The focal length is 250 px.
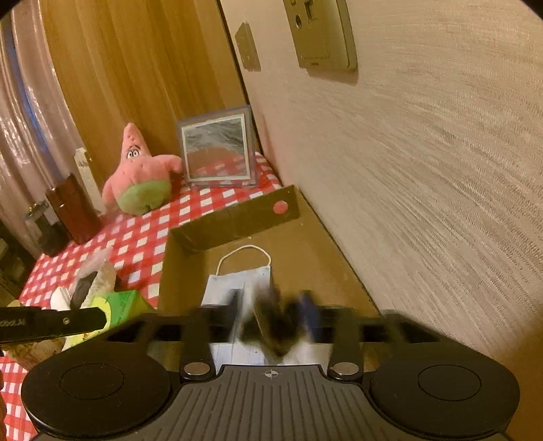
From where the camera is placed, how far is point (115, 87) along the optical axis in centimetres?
51.8

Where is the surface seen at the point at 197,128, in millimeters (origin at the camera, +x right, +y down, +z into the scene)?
(-172, -249, 547)

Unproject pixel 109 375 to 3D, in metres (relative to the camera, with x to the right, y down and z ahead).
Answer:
(-0.043, 0.038, 0.050)

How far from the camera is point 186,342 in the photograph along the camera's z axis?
0.073 meters

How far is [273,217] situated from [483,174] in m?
0.365

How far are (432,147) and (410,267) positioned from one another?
0.077 meters

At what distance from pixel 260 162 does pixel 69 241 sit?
66.5 cm

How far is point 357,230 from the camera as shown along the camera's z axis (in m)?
0.209

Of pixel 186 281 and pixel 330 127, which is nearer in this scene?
pixel 330 127

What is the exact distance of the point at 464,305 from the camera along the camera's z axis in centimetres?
8.7

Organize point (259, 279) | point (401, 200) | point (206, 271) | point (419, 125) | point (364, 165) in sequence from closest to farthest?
point (419, 125), point (401, 200), point (364, 165), point (259, 279), point (206, 271)

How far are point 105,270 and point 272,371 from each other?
398 mm

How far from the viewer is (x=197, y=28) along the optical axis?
48.3 cm

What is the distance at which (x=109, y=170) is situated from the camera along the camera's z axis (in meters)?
0.653

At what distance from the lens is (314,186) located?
0.303 m

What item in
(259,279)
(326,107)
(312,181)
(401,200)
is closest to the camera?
(401,200)

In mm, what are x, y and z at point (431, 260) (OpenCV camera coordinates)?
(81, 13, 109)

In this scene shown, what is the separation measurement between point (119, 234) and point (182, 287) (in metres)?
0.352

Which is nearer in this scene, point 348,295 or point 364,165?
point 364,165

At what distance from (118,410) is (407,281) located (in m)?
0.158

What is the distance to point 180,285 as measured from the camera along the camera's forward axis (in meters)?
0.342

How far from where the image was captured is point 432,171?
0.293 ft

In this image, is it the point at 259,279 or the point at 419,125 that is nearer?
the point at 419,125
